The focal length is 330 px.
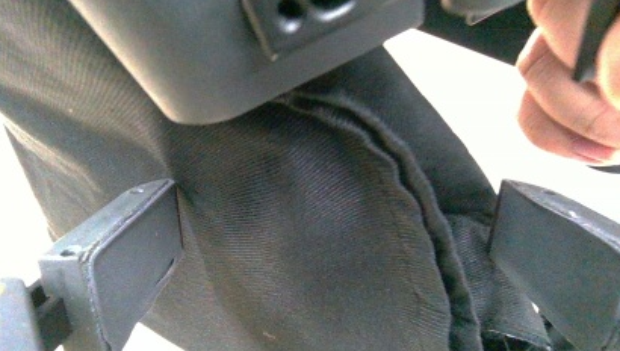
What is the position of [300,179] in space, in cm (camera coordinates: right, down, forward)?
(-0.3, 0.1, 8.9)

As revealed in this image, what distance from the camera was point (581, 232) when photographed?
0.066m

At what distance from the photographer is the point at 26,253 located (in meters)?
0.208

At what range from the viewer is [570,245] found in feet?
0.222

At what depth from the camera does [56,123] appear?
3.98 inches

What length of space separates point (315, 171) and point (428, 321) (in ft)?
0.165

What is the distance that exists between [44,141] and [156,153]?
0.055 metres

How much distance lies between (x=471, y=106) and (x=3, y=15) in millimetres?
373

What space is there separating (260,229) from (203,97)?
5.2 cm

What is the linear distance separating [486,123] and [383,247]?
0.981 ft

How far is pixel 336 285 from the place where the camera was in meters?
0.109

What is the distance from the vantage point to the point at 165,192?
8.5cm

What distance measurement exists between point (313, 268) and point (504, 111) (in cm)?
34.2

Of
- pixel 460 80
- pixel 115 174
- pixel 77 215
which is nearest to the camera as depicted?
pixel 115 174

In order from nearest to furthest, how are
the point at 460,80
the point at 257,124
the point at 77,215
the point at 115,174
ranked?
the point at 257,124
the point at 115,174
the point at 77,215
the point at 460,80

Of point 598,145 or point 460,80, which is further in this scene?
point 460,80

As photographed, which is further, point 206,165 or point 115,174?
point 115,174

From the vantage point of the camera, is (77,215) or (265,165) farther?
(77,215)

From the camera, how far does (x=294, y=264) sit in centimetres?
9.4

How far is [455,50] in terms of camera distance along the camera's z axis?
17.40 inches

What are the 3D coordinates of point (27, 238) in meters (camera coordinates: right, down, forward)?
(-0.187, 0.042, 0.214)

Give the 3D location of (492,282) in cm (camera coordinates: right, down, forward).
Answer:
(5.0, 2.9, 9.0)

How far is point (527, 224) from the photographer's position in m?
0.078
